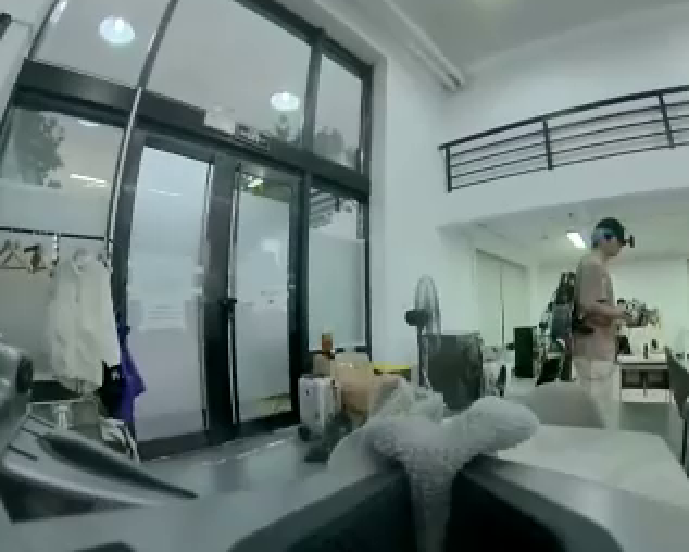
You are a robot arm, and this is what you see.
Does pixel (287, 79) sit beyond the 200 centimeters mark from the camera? Yes.
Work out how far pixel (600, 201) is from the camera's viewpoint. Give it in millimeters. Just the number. 2895
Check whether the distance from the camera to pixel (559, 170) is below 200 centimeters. No.
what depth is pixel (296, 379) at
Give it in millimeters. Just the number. 3118
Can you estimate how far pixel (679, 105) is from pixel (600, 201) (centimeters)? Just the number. 145.2
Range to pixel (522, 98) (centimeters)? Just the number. 361.4
